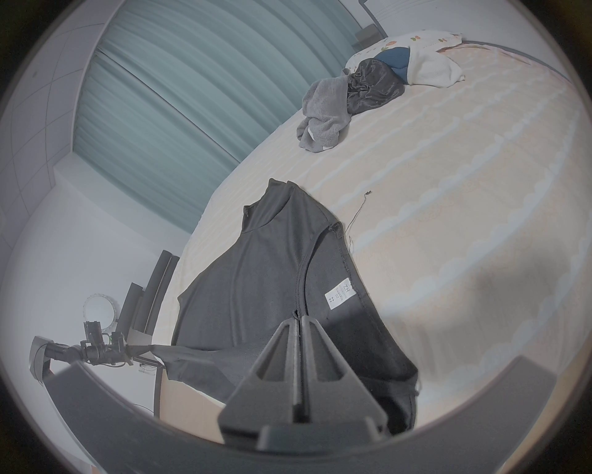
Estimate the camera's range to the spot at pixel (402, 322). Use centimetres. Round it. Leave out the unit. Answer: 11
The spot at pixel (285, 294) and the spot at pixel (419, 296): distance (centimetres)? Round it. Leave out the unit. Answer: 15
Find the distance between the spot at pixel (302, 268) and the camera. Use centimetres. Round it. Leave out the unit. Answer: 21
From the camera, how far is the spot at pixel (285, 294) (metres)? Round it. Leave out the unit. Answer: 0.20
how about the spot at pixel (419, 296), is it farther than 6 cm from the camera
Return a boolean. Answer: True
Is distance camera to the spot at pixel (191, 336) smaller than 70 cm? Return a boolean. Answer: True
